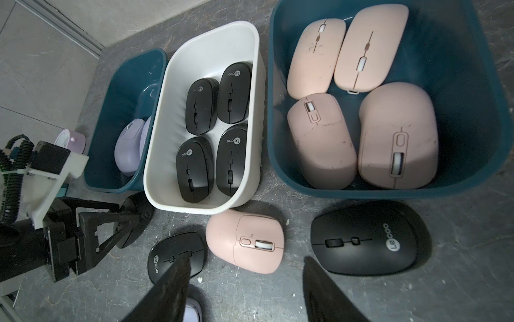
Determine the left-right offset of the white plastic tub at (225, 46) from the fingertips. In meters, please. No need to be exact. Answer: 0.04 m left
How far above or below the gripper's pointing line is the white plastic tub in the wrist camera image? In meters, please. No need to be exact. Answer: 0.11 m up
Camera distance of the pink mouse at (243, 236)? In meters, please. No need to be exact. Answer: about 0.20 m
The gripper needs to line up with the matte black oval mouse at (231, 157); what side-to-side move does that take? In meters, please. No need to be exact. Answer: 0.02 m left
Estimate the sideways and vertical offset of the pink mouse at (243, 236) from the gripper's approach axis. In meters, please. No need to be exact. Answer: 0.01 m left, then 0.07 m down
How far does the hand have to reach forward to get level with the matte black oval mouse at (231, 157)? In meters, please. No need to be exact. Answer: about 0.15 m
